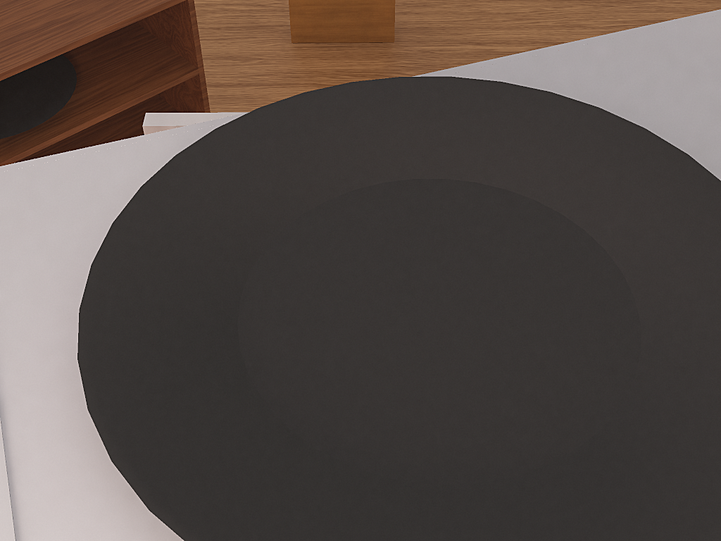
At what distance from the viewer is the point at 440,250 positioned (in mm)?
369

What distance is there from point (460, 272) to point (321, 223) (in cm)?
5.7

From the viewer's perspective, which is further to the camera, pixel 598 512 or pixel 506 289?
pixel 506 289

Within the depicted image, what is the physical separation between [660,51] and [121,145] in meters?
0.248

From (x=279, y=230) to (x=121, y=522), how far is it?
12.6cm

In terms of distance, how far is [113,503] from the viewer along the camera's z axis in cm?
30.2

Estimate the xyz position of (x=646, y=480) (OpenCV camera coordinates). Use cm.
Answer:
(8.4, 6.2, 29.3)

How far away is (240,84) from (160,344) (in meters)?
2.303

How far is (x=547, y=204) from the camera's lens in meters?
0.385

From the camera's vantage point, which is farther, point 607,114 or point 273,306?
point 607,114

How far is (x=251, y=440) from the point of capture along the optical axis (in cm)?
30.7

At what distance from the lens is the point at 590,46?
465 millimetres

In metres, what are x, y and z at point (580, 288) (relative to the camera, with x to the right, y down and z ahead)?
(0.078, 0.006, 0.355)

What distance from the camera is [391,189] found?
39.2 cm

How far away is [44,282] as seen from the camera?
365 millimetres

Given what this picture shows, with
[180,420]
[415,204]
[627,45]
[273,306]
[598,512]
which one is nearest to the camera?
[598,512]

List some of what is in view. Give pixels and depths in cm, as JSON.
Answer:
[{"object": "plate", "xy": [415, 324], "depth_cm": 34.4}]

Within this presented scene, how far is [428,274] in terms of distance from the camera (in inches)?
14.18
